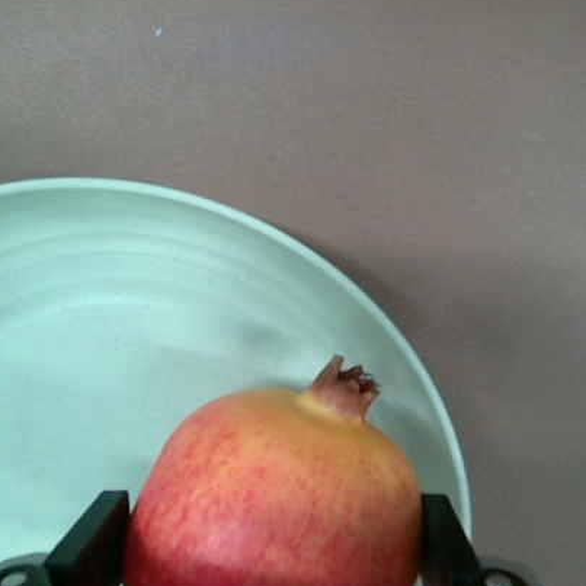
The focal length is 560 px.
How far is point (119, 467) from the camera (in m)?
0.18
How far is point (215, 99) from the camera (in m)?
0.17
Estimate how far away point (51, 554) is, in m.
0.12
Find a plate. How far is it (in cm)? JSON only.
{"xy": [39, 324], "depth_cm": 17.4}
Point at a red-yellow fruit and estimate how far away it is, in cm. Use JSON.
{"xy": [275, 528], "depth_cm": 12.4}
